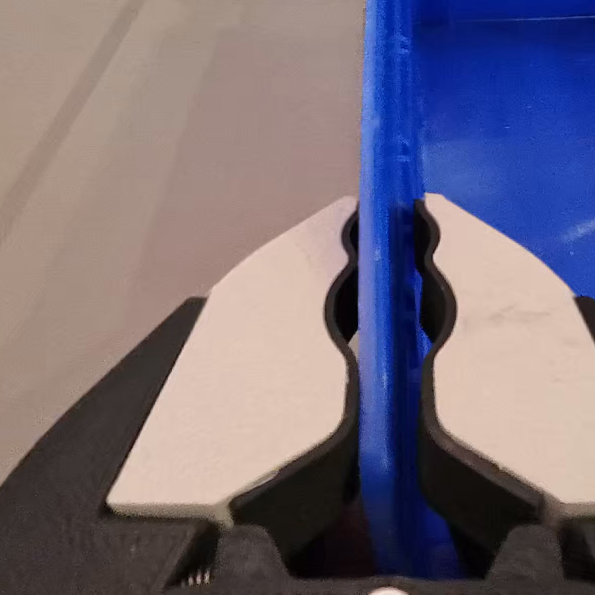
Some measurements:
| viewer distance to pixel (516, 97) | 10 inches. |
| range to pixel (568, 141) | 9 inches. |
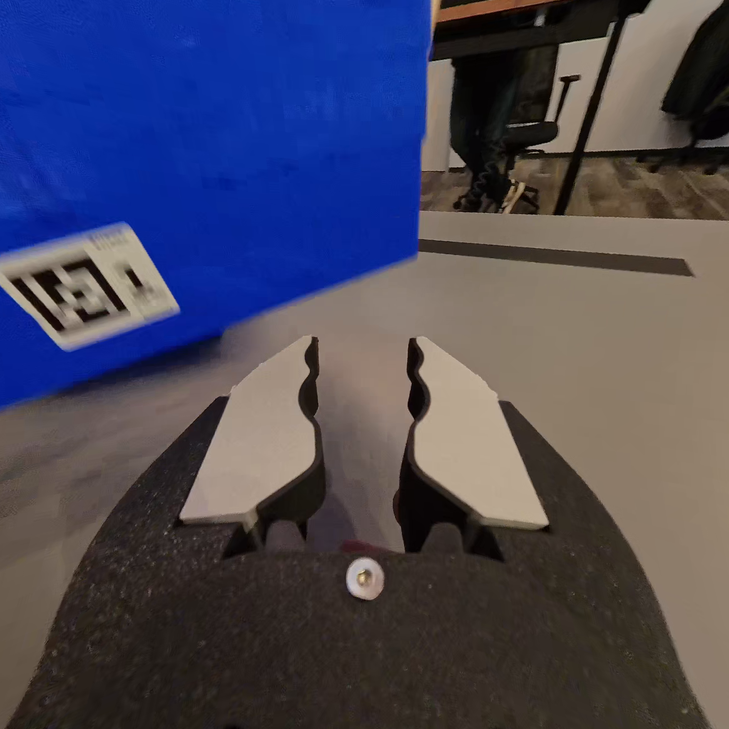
| viewer distance to pixel (640, 106) | 121 inches. |
| range to pixel (656, 475) | 8 inches. |
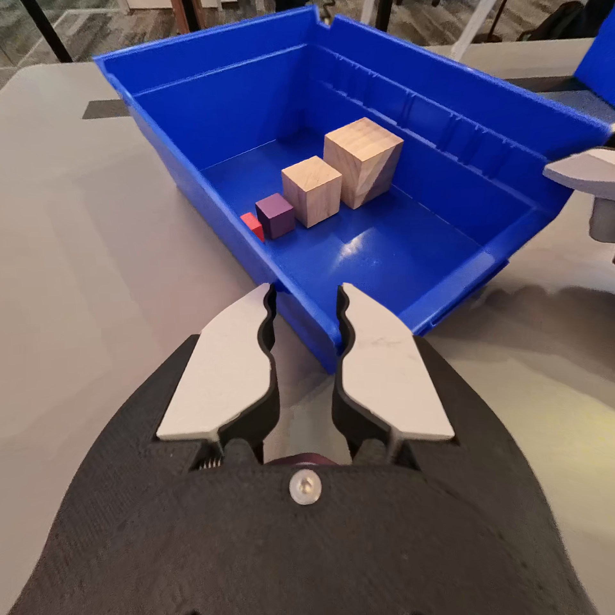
| viewer distance to pixel (320, 29) | 10 inches. |
| range to pixel (242, 202) | 10 inches. |
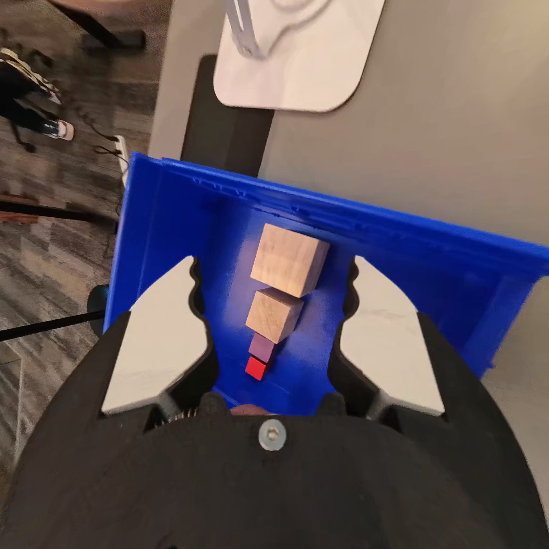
| viewer distance to pixel (10, 286) | 86 inches. |
| range to pixel (218, 236) | 11 inches. |
